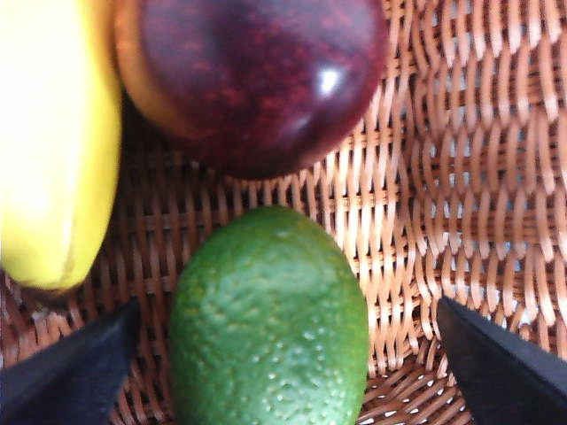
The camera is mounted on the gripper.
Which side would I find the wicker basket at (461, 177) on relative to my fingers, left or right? right
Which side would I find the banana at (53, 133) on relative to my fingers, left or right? left
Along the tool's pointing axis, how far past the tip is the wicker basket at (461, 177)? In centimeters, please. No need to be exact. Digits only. 3
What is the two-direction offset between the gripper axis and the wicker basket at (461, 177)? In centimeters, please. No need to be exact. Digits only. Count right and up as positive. 6, 3
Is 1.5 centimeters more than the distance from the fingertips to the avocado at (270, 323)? no
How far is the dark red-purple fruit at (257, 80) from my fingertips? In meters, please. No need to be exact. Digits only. 0.07
